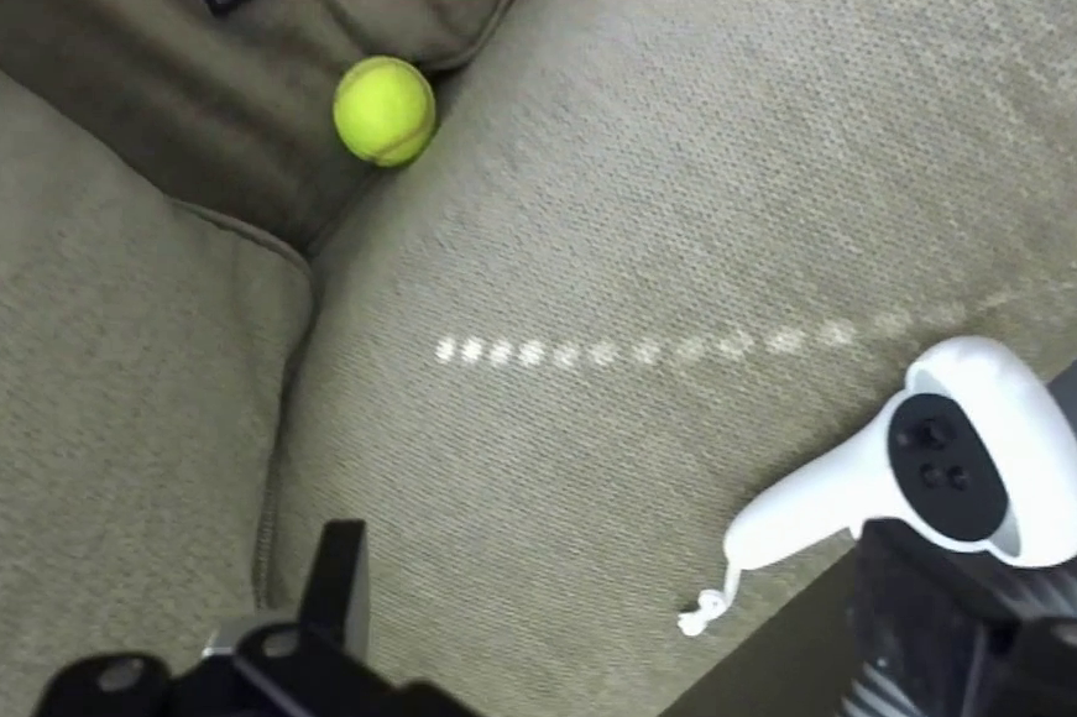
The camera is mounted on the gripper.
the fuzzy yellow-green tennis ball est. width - 0.062 meters
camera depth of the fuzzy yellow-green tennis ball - 0.540 meters
